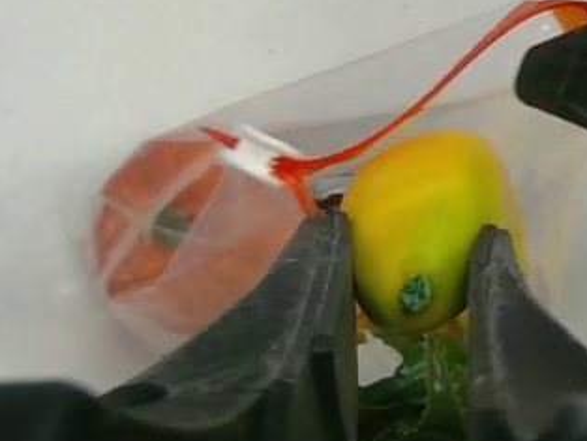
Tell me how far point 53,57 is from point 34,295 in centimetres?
12.5

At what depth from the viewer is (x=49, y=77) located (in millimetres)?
431

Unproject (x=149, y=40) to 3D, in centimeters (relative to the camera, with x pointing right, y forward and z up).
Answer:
(-7.6, 45.6, 9.9)

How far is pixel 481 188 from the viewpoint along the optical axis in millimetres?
141

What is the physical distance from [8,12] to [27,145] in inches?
3.00

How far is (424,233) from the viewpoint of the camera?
13.2 centimetres

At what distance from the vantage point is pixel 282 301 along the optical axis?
10.3 centimetres

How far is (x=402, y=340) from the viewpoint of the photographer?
0.130 meters

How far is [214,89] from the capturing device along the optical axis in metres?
0.455

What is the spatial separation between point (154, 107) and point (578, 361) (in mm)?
379

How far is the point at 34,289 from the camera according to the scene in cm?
39.0

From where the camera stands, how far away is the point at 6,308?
38.3 cm

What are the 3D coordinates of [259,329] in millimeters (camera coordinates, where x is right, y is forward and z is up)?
(-3, 96, -12)

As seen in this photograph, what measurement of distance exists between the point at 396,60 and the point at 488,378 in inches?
17.24

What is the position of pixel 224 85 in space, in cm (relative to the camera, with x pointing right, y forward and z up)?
(-3.7, 45.8, 7.5)

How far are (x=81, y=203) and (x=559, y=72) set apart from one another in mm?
286

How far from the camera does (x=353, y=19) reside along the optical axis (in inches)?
19.85

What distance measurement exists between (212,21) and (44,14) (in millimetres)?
88
